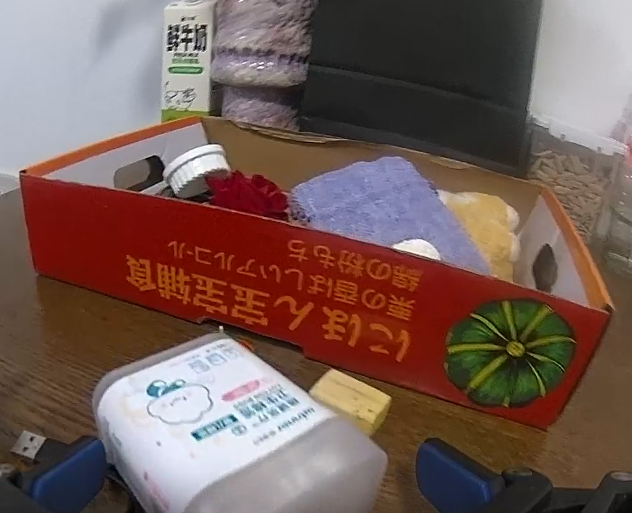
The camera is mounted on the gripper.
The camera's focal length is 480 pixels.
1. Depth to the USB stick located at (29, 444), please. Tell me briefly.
In camera coordinates, the USB stick located at (29, 444) has a depth of 15.1 cm.
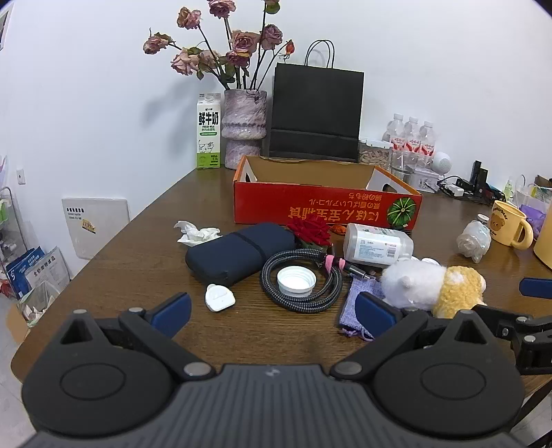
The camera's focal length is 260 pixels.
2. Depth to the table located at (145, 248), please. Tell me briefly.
In camera coordinates, the table located at (145, 248) has a depth of 33.4 cm.
